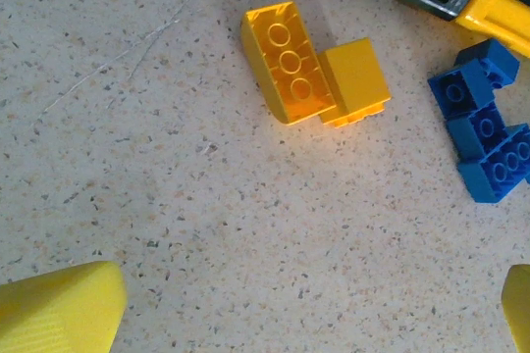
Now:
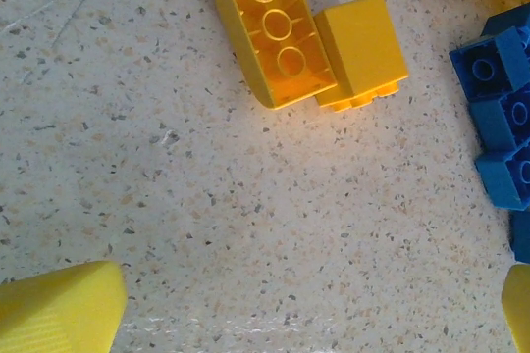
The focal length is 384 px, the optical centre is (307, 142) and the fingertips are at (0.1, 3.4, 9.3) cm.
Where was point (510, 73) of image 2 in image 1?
[475, 95]
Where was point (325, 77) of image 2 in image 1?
[327, 101]
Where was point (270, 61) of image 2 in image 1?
[285, 89]
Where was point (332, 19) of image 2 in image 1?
[330, 56]
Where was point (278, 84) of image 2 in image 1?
[291, 106]
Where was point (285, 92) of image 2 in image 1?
[296, 112]
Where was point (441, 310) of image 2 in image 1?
[429, 293]
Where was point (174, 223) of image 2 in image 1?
[213, 212]
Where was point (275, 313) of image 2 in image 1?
[291, 287]
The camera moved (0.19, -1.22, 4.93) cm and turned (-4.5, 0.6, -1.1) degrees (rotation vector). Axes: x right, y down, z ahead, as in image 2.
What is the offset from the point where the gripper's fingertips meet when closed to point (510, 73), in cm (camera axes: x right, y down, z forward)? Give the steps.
In image 1: (475, 95)
Lens distortion: small
Corrected for the turn = (475, 95) rotated by (4.5, -0.6, 1.1) degrees = (473, 68)
Parallax in x = 473 - 510 = -37 px
Pixels from centre = 473 - 307 = 166 px
Depth = (focal length * move right - pixels from centre * move ahead) / parallax = (384 * 0.19 - 166 * 4.93) / (-37) = (72.96 - 818.38) / (-37) = -745.42 / (-37) = 20.1 cm
Right of the camera: about 10.8 cm
Down from the camera: about -3.7 cm
Offset = (right, down, depth) - fingertips = (10.8, -3.7, 20.1) - (0.1, 3.4, 9.3) = (10.7, -7.1, 10.8) cm
Would closing now pinch that exact spot? no
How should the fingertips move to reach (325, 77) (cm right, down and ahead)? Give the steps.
In image 1: (327, 101)
Lens distortion: small
Corrected for the turn = (327, 101) rotated by (4.5, -0.6, 1.1) degrees = (324, 71)
Parallax in y = 71 - 77 = -6 px, too small to triangulate
Depth by eye: about 16.2 cm
Right of the camera = (x - centre x) * depth / focal length = (325 - 307) * 16.2 / 384 = 0.8 cm
Down from the camera = (y - centre y) * depth / focal length = (77 - 142) * 16.2 / 384 = -2.7 cm
Offset = (right, down, depth) - fingertips = (0.8, -2.7, 16.2) - (0.1, 3.4, 9.3) = (0.7, -6.1, 6.9) cm
Would closing now pinch that exact spot? no
